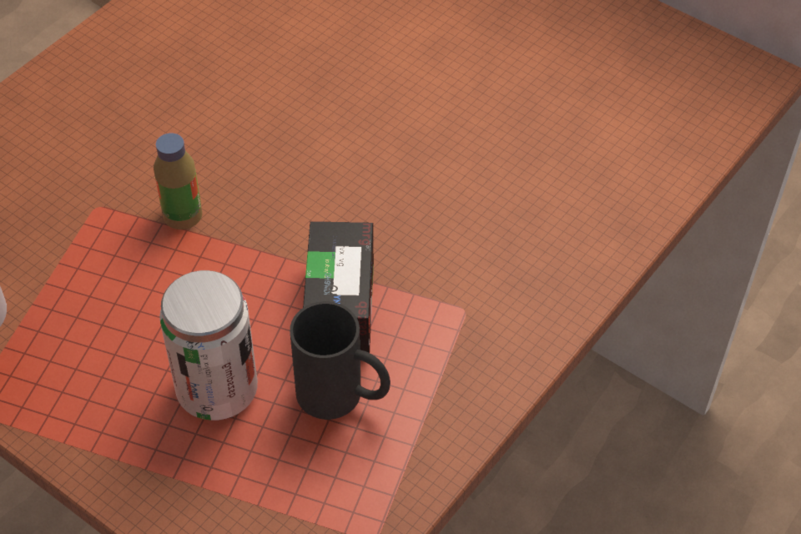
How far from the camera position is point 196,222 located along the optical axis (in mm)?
1556

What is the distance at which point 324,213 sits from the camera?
5.153 ft

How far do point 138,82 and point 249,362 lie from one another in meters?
0.50

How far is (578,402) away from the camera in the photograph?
2353 millimetres

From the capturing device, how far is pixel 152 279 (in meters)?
1.51

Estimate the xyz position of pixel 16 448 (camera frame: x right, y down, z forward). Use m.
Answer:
(-0.384, 0.181, 1.377)

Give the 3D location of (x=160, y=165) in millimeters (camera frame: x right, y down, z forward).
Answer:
(-259, -109, 1484)

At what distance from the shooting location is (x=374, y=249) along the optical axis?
5.045 ft

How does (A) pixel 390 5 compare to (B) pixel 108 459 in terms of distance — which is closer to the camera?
(B) pixel 108 459

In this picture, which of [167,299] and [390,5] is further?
[390,5]

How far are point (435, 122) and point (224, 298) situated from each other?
1.507 feet

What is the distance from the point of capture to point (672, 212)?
62.01 inches

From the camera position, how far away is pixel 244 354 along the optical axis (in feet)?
4.39

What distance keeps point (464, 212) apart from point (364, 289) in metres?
0.21

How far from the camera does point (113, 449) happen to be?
1376mm

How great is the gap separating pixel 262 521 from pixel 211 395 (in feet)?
0.43
